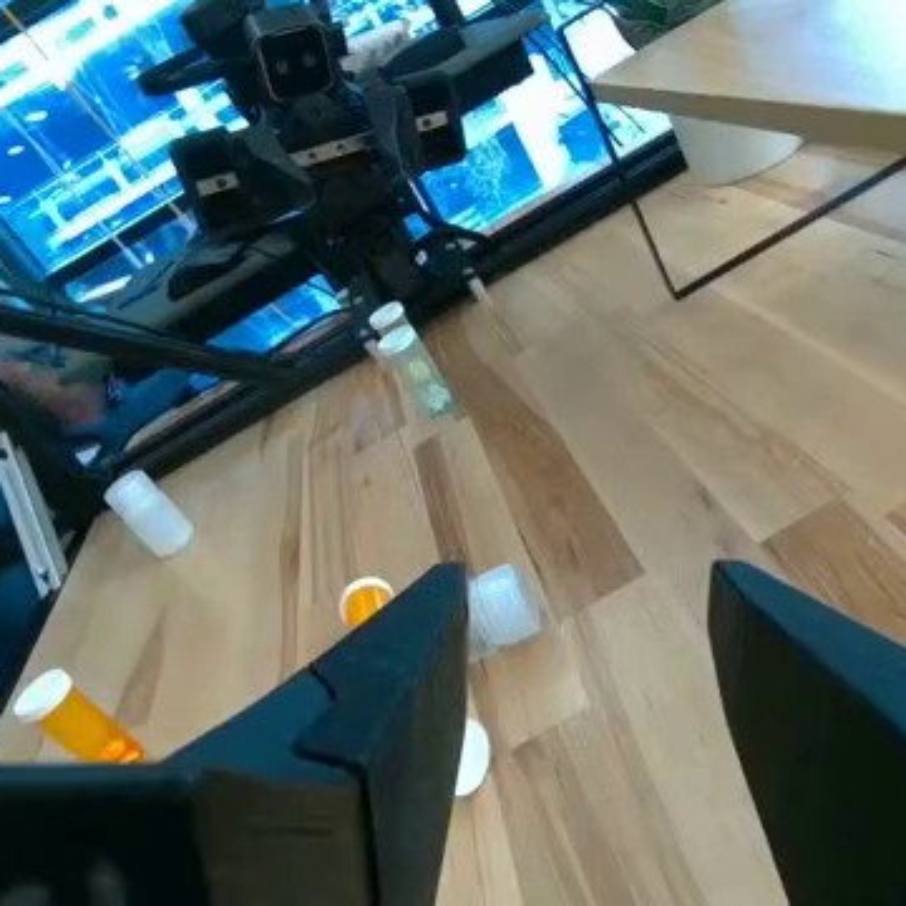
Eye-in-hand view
**Question:** fingertips to the smooth white cap at (46,690), full move in tool frame pls
**Answer:** 23.9 cm left, 18.4 cm down and 22.4 cm forward, relative to the hand.

